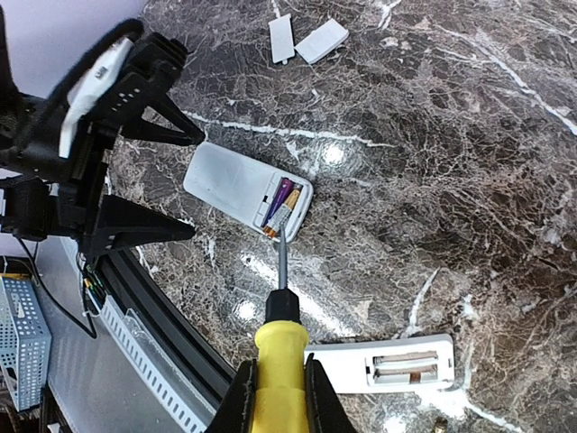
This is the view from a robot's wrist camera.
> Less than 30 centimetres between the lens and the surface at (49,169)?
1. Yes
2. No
1
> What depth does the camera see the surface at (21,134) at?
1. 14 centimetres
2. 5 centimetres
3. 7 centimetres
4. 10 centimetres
1
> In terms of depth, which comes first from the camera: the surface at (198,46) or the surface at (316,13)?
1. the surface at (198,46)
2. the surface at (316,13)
2
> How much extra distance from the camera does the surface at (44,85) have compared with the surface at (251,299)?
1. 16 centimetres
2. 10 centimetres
1
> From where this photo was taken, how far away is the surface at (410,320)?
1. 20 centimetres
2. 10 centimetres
1
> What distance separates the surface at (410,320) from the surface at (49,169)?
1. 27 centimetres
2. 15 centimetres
1
